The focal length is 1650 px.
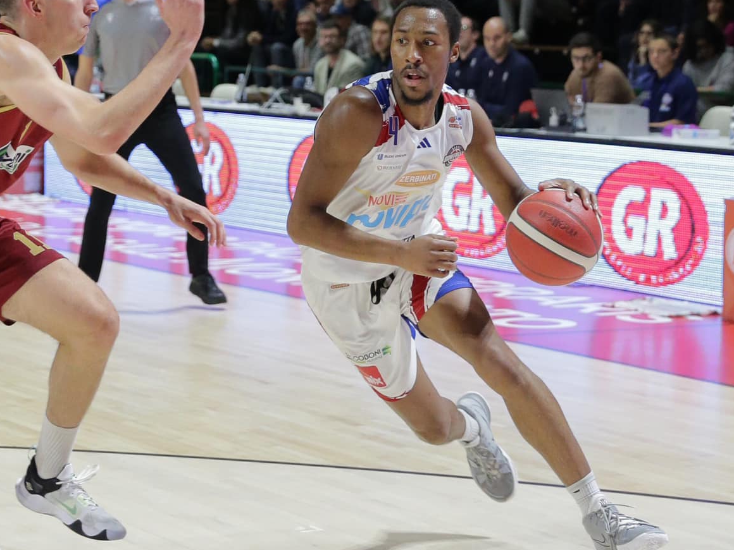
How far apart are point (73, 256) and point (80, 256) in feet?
6.42

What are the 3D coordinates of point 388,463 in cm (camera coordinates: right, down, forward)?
(8, 65, 571)

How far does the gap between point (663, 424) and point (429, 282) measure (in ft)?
7.24

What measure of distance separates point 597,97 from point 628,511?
6.71 m

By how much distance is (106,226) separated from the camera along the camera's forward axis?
28.2ft

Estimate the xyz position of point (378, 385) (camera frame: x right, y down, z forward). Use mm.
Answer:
(31, 311, 4638)

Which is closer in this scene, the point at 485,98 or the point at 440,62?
the point at 440,62

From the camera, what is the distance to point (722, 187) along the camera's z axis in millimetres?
9017

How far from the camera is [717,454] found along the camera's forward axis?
589cm

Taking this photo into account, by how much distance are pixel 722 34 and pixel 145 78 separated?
10.2m

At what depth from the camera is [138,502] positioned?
512cm

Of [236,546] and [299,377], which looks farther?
[299,377]

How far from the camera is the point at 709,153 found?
9.12m

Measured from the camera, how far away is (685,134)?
9869mm

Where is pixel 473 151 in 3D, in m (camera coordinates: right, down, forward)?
(0.30, -0.35, 4.64)

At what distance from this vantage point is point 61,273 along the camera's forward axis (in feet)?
14.2

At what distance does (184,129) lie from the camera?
28.6ft

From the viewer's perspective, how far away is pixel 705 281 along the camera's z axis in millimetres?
9111

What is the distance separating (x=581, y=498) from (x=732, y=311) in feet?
15.6

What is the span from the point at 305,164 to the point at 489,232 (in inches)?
233

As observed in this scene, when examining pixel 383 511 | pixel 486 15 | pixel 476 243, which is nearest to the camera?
pixel 383 511

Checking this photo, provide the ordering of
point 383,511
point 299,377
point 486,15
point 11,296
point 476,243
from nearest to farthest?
1. point 11,296
2. point 383,511
3. point 299,377
4. point 476,243
5. point 486,15

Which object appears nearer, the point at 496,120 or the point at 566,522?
the point at 566,522
